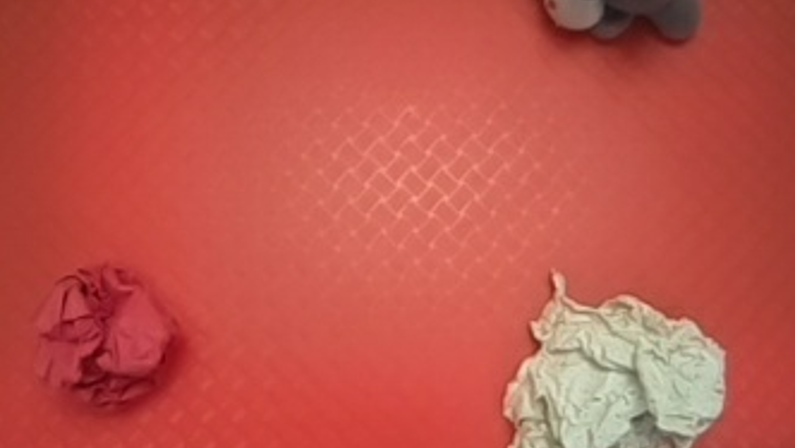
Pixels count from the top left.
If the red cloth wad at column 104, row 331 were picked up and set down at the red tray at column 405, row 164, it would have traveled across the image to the right.
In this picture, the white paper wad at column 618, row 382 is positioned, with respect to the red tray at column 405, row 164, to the right.
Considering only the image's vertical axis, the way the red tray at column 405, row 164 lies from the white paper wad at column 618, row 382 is up.
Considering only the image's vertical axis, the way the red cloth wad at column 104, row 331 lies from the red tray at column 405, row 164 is down.
